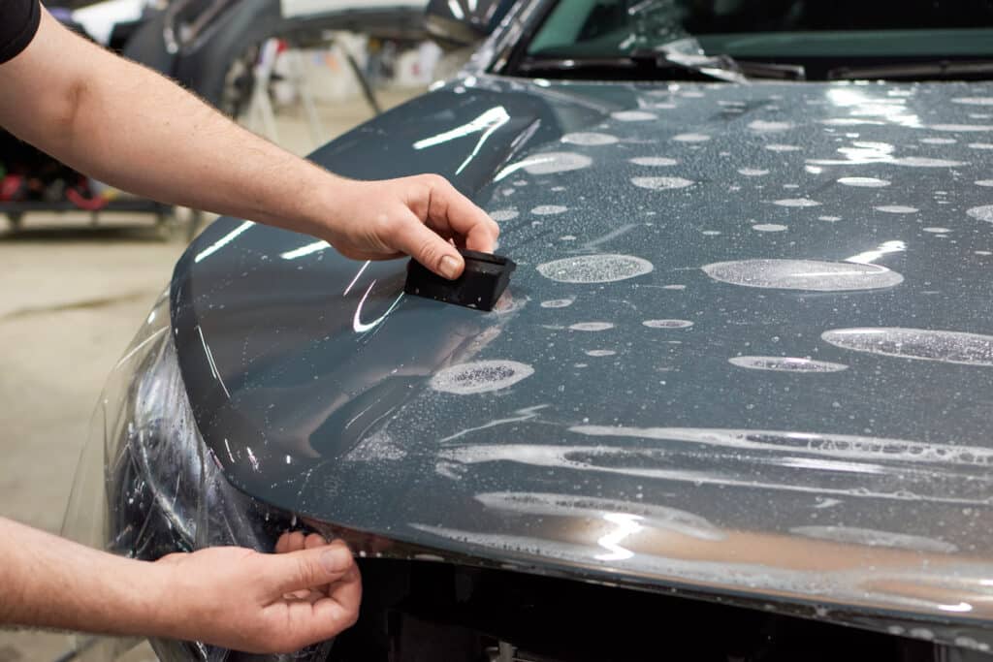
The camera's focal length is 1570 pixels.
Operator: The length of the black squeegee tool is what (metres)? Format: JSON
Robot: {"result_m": 0.09}
